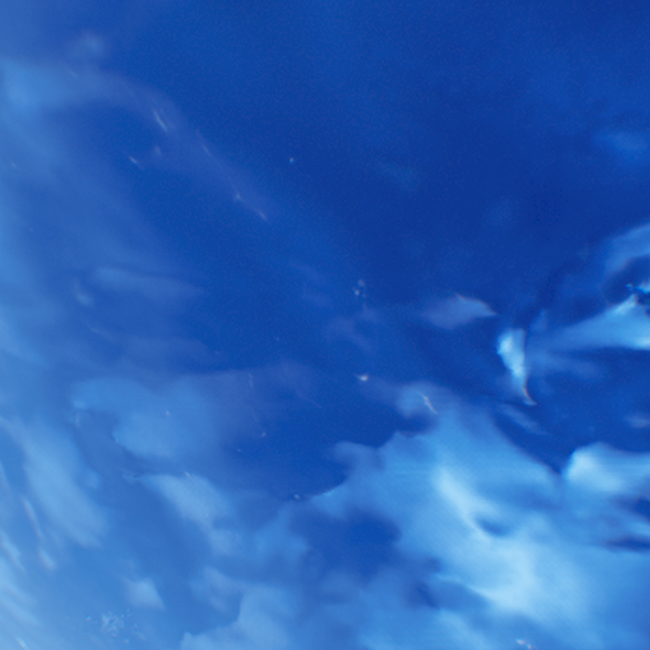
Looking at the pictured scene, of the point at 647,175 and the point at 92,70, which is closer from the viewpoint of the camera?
the point at 647,175

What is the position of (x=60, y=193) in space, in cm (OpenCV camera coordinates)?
(-419, -203, 932)

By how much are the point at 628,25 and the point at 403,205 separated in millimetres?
2427

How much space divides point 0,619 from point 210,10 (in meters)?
19.3

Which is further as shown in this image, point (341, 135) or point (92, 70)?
point (92, 70)

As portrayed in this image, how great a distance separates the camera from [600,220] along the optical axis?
6.79m

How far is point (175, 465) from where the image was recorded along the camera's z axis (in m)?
10.8

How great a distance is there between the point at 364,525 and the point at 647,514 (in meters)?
3.82

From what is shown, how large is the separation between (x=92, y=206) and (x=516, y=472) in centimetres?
722

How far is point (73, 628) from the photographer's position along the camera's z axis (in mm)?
15493

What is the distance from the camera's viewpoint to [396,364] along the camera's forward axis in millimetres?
8249

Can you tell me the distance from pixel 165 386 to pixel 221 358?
1.45 m

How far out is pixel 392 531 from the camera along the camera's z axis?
938 centimetres

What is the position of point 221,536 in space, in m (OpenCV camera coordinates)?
(-2.02, 4.17, 11.11)

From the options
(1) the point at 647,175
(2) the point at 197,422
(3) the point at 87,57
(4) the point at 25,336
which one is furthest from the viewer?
(4) the point at 25,336

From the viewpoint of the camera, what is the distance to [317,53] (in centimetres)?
718

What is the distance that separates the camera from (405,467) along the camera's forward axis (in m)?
8.82

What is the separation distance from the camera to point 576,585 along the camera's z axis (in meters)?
8.50

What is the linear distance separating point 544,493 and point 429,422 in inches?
66.8

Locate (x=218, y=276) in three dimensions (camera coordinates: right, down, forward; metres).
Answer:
(-1.59, -0.66, 8.79)

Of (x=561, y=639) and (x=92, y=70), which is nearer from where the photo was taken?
(x=92, y=70)

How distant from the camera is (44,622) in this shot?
1620cm

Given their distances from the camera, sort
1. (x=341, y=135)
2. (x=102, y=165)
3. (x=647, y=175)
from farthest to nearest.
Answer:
1. (x=102, y=165)
2. (x=341, y=135)
3. (x=647, y=175)
